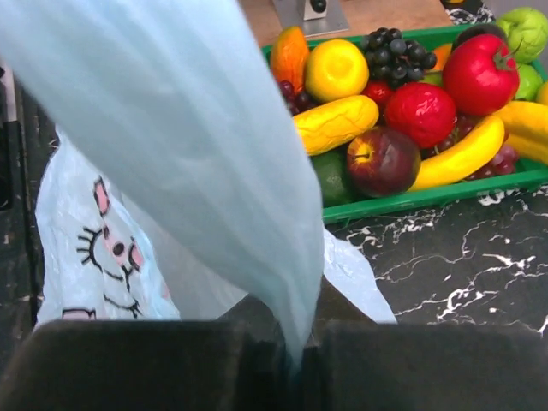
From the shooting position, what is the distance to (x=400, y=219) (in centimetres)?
44.5

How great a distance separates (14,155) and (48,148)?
0.04 meters

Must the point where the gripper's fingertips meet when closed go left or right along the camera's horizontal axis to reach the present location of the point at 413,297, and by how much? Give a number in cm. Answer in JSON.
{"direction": "right", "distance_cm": 14.8}

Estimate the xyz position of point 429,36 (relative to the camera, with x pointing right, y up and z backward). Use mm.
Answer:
(212, 231, -492)

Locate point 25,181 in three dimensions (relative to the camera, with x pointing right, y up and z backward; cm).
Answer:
(-30.4, 3.0, -47.4)

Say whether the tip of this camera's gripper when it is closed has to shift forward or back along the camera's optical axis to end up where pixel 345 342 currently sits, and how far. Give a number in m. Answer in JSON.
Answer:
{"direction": "back", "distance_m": 0.116}

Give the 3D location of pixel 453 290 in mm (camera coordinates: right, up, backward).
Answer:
(206, -98, -409)

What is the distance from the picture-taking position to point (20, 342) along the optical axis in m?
0.40

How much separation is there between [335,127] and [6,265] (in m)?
0.39

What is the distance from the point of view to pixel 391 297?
40.7 cm

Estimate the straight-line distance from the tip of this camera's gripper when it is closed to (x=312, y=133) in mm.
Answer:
248

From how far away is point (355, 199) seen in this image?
39.8 centimetres

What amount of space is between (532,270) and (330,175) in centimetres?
27.0

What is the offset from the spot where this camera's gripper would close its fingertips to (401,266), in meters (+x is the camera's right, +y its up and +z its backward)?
(0.139, -0.051, -0.273)

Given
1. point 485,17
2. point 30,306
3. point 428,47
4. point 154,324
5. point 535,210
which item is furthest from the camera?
point 485,17

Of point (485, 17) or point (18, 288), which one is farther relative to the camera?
point (485, 17)

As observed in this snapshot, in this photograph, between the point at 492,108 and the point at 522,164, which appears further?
the point at 522,164

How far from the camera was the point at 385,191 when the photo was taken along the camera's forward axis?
0.36 metres

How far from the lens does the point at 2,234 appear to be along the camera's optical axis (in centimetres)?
44.3

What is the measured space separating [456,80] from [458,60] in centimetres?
2.2

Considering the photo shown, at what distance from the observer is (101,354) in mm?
33

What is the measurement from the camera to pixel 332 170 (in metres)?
0.40

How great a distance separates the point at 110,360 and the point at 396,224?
0.44 meters

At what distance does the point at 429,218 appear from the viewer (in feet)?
1.46

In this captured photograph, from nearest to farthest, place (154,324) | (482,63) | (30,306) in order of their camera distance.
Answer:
(154,324) < (482,63) < (30,306)

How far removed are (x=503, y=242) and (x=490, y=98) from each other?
176 mm
